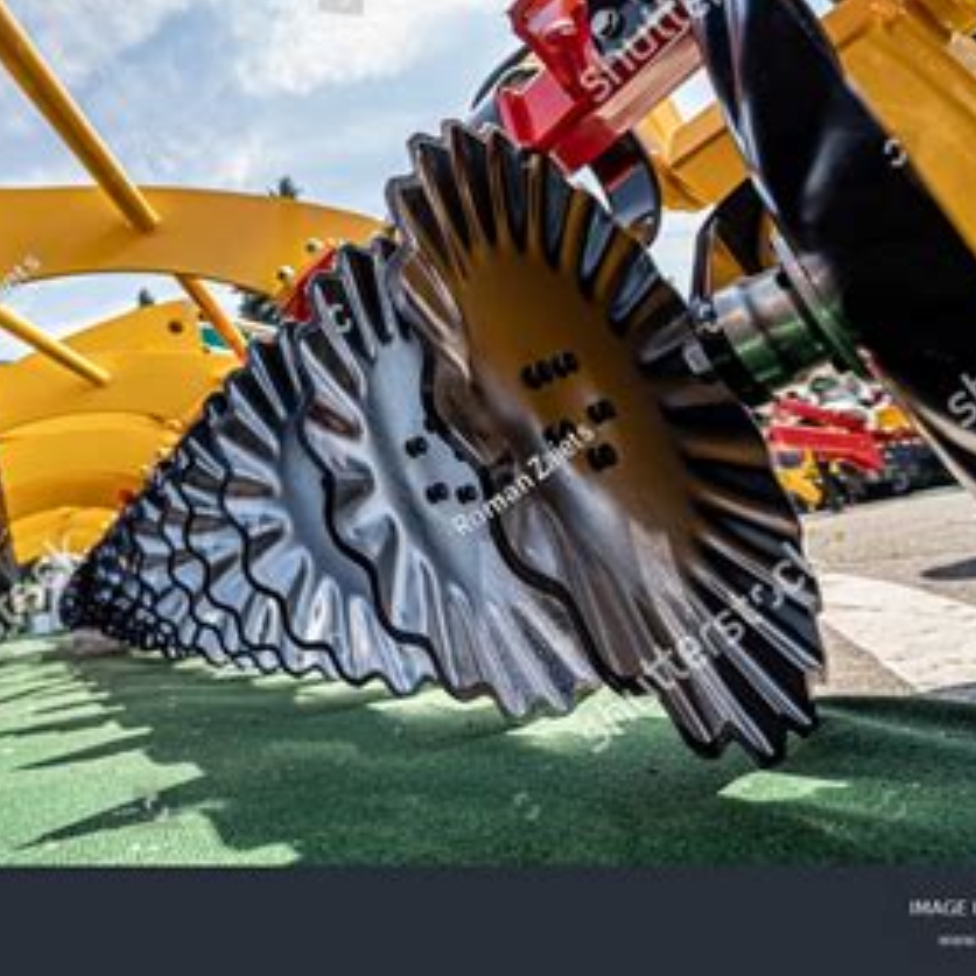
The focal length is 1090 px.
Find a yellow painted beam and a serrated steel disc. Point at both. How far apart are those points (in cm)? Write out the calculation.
Yellow painted beam: pixel (110, 246), depth ≈ 190.2 cm
Serrated steel disc: pixel (606, 442), depth ≈ 76.9 cm
Difference in the image plane ≈ 64.7 cm
Depth difference = 190.2 - 76.9 = 113.3 cm
Straight-line distance = sqrt(difference in the image plane^2 + depth difference^2) = sqrt(64.7^2 + 113.3^2) = 130.5 cm
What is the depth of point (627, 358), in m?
0.757
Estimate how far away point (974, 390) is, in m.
0.494
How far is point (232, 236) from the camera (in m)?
1.945
